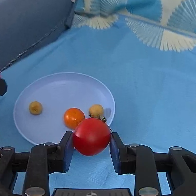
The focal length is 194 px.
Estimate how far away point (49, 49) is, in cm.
50.1
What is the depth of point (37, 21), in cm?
49.9
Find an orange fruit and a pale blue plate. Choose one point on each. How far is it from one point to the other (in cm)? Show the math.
Orange fruit: pixel (73, 116), depth ≈ 32.7 cm
Pale blue plate: pixel (68, 83), depth ≈ 41.6 cm
Difference across the image ≈ 6.3 cm
Depth difference = 41.6 - 32.7 = 8.9 cm
Straight-line distance = √(difference across the image² + depth difference²) = √(6.3² + 8.9²) = 10.9 cm
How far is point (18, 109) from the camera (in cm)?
35.2
